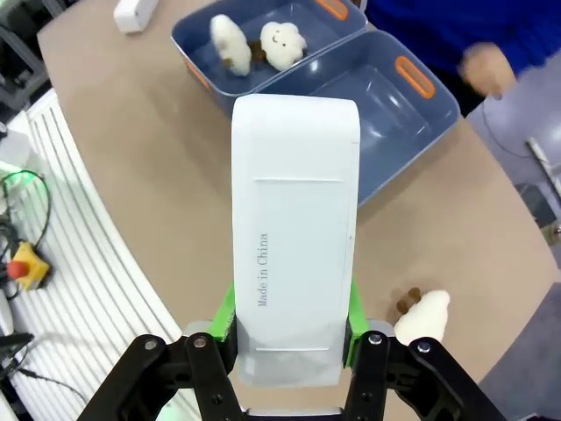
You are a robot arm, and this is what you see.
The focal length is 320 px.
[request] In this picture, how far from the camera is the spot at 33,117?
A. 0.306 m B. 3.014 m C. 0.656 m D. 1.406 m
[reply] C.
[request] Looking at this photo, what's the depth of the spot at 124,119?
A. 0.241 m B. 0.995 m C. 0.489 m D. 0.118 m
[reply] C.
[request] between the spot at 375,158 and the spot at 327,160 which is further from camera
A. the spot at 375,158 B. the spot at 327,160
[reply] A.
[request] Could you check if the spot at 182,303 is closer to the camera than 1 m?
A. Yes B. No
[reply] A.
